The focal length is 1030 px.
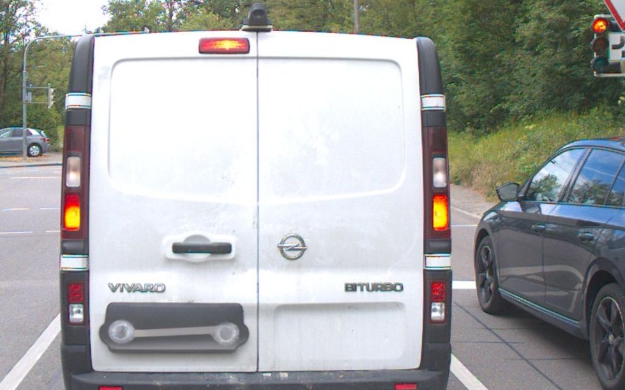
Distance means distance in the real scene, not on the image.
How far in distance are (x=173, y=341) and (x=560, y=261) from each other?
349cm

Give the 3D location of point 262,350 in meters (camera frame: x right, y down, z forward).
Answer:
(-0.23, 0.66, 4.66)

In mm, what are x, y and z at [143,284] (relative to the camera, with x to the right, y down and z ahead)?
(-746, 378, 4562)

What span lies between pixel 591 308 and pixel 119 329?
11.0ft

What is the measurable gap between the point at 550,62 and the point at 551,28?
11.0ft

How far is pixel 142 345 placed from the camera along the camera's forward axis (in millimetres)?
4524

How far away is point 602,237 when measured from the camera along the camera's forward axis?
6.50 m

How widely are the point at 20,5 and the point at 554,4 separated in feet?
155

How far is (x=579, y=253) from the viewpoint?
22.5 ft

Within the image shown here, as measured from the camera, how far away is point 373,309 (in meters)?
4.69

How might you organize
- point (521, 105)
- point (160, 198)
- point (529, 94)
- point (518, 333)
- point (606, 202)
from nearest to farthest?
point (160, 198) < point (606, 202) < point (518, 333) < point (529, 94) < point (521, 105)

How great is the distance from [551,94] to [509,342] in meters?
22.2

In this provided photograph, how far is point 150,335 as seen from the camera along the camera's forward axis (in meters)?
4.60

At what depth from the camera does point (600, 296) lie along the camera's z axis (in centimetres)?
660

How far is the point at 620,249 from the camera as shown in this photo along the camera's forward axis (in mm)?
6366

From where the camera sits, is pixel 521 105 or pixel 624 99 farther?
pixel 521 105

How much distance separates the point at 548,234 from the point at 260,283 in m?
3.30

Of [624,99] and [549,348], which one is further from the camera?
[624,99]

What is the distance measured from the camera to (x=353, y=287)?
15.3 ft

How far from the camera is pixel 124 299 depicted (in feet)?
15.1

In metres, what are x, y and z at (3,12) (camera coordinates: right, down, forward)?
(-20.17, -11.36, 65.73)

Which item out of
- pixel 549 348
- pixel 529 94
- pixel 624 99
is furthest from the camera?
pixel 529 94

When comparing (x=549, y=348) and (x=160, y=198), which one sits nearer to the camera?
(x=160, y=198)
